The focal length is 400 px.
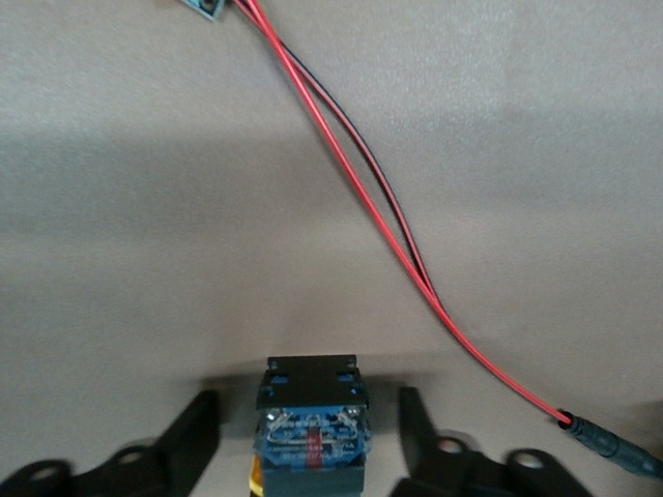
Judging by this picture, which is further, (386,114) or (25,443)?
(25,443)

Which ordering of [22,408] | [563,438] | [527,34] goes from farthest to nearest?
[563,438]
[22,408]
[527,34]

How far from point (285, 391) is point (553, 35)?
5.39 inches

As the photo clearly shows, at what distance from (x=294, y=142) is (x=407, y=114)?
36 millimetres

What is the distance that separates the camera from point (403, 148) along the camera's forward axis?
0.13 metres

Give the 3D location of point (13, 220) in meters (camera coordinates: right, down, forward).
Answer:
(-0.100, -0.010, 0.123)

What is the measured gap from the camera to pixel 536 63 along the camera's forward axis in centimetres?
12.2

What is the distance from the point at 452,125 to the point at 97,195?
0.11m

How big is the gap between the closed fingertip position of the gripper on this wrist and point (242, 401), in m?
0.03

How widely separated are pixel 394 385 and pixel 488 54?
118 mm

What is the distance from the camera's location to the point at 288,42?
115 millimetres

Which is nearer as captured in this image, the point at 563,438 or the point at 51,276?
the point at 51,276

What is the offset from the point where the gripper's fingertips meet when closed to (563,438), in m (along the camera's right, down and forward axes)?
(0.106, 0.015, 0.002)

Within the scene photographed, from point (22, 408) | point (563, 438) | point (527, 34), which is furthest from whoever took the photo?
point (563, 438)

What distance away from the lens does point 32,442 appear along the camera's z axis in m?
0.15

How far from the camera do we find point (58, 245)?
12.7cm

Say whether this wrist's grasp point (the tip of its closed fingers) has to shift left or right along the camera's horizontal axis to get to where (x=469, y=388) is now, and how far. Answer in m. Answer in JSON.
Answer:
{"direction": "right", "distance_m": 0.063}

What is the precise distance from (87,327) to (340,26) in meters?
0.13

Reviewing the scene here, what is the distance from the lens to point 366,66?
0.389ft

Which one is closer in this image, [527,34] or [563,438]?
[527,34]

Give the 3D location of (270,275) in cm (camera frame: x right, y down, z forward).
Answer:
(-2.2, 0.8, 13.6)

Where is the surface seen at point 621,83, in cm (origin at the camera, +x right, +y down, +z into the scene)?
(9.0, -5.4, 12.6)

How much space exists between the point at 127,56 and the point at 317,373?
113 millimetres

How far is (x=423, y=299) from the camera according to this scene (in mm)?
143

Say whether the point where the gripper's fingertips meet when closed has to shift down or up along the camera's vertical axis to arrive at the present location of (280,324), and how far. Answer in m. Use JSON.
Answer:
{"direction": "up", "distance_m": 0.037}

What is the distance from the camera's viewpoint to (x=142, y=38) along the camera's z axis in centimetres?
11.2

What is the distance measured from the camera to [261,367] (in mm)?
146
